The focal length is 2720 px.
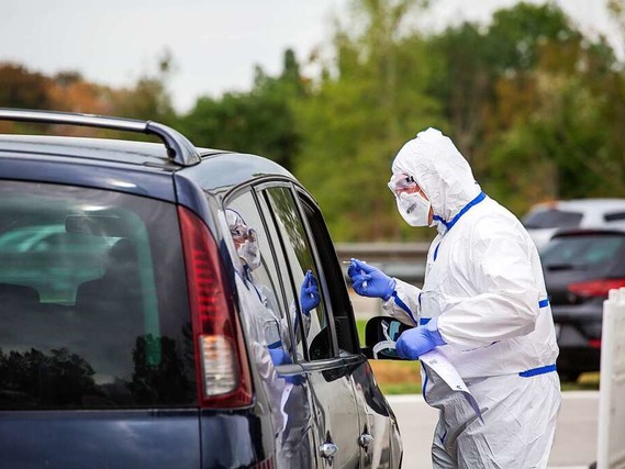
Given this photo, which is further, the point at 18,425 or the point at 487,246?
the point at 487,246

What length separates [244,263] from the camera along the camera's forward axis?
698 cm

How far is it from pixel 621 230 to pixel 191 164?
19876 millimetres

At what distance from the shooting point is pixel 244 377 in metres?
6.05

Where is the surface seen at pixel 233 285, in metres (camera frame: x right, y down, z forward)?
(-0.18, 0.11, 6.12)

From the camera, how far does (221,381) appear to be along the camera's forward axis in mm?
5980

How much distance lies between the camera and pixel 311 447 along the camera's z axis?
6.92 meters

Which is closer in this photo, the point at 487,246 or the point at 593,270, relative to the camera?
the point at 487,246

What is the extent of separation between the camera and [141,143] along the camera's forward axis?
7.27 metres

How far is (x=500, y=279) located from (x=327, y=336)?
0.80 metres

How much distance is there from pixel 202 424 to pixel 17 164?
76cm

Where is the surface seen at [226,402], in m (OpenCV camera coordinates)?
(-0.19, 0.37, 5.95)

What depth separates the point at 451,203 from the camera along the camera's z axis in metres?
9.91

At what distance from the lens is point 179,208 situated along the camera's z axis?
606 cm

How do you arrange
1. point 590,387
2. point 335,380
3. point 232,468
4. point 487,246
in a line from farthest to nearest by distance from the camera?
point 590,387
point 487,246
point 335,380
point 232,468

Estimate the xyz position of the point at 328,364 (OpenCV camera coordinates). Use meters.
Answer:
(0.05, 0.38, 8.07)

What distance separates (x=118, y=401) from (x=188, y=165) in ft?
2.59

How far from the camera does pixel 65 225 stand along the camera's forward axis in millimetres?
6110

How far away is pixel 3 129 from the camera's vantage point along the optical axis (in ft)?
208

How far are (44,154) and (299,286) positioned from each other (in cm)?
225

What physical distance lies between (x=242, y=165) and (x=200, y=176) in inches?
41.6

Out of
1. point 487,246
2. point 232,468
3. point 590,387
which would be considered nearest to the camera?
point 232,468

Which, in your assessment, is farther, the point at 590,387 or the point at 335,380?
the point at 590,387
